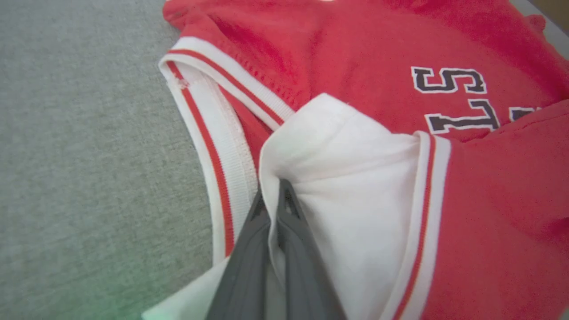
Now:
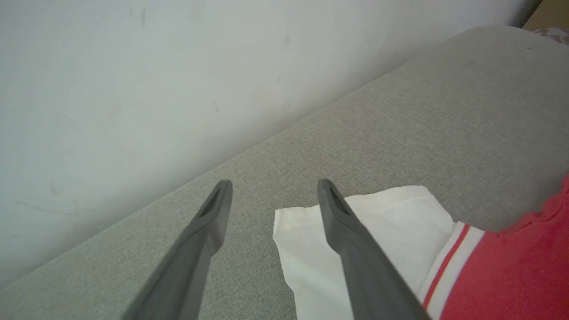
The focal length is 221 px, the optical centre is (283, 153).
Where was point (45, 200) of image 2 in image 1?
out of view
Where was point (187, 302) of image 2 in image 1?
on the gripper
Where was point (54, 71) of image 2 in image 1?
out of view
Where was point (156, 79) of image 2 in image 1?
out of view
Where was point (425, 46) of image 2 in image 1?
out of view
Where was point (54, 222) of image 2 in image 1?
out of view
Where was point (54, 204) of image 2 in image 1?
out of view
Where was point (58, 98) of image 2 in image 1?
out of view
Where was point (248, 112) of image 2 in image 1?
out of view
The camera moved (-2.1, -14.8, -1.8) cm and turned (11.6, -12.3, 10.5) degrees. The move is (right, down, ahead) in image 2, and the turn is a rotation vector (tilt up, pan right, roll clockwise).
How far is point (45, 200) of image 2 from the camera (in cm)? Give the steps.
Same point in image 1: out of view, so can't triangulate
Depth ≈ 28.1 cm
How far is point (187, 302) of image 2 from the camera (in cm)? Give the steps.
Same point in image 1: it moves with the camera, so can't triangulate
Depth ≈ 5.7 cm
